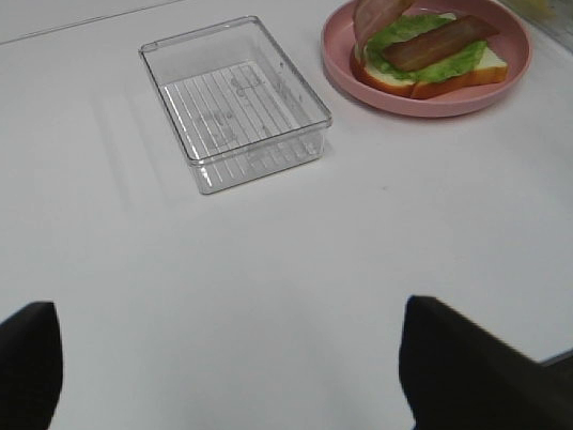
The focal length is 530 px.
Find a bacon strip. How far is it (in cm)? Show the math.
Location: (436, 44)
Edges: (390, 62), (489, 24)
Size in the image = √((489 - 390)² + (62 - 24)²) = 106 px
Physical size ≈ 11.5 cm
Depth = focal length · physical size / size in the image = 530 · 11.5 / 106 = 57.5 cm
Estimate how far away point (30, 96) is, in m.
0.590
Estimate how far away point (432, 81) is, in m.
0.515
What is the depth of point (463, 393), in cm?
9.4
